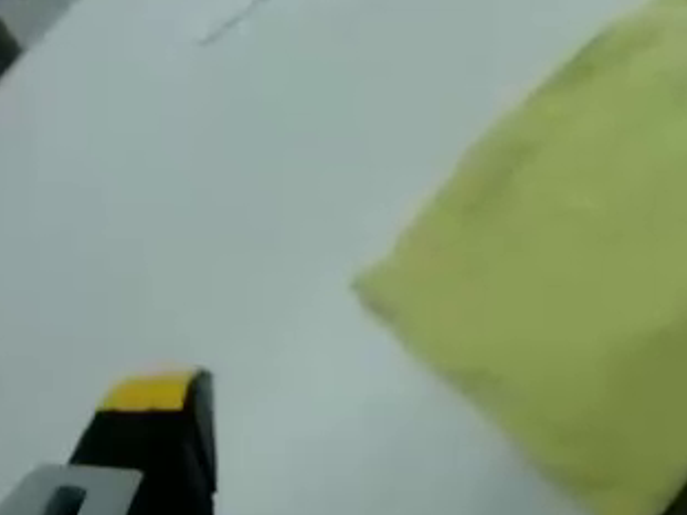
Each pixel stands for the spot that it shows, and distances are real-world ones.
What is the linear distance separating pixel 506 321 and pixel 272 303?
0.495ft

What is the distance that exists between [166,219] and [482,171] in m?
0.263

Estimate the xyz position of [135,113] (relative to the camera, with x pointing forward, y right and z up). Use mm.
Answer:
(475, -242, 144)

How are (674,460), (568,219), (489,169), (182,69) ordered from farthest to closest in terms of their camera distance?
1. (182,69)
2. (489,169)
3. (568,219)
4. (674,460)

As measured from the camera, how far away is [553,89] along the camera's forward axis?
0.924 feet

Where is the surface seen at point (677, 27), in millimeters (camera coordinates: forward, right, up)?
(257, 245, 172)

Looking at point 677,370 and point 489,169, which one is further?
point 489,169

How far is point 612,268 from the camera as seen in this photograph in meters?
0.223

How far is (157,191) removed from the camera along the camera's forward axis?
0.404 metres

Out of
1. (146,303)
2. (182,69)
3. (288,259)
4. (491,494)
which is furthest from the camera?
(182,69)

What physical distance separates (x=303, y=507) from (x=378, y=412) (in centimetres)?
7.8

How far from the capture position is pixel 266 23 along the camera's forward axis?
448 millimetres

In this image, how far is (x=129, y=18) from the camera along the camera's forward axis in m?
0.612

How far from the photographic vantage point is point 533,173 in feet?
0.862

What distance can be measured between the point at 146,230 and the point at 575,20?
0.400 metres

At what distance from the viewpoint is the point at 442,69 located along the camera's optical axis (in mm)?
331

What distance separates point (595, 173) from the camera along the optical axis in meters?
0.247

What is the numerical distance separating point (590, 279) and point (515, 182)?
7.6 centimetres

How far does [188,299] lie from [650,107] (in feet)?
1.160

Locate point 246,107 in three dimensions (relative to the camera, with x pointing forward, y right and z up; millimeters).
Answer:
(400, -92, 128)

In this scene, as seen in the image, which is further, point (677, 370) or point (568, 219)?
point (568, 219)

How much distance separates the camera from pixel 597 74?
0.270m

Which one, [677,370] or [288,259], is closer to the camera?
[677,370]
